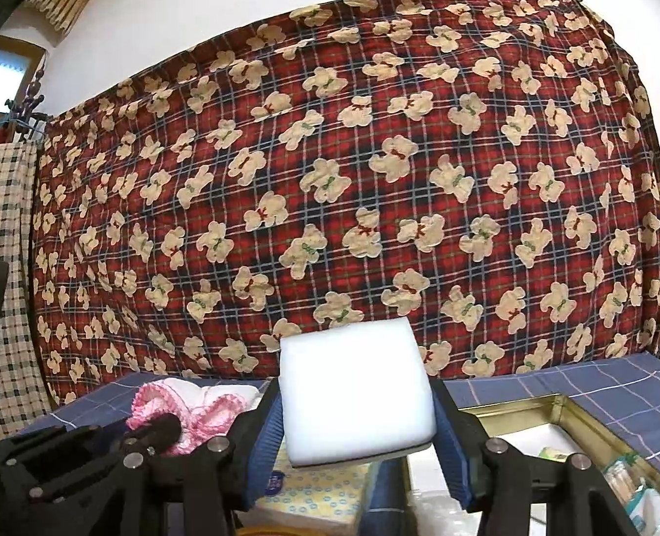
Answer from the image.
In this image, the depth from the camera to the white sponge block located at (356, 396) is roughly 0.102m.
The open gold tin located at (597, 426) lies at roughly 0.167m from the camera.
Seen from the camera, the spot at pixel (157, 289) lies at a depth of 0.520m.
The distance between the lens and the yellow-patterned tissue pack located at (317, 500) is 0.156m.
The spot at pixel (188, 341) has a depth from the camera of 0.522m.
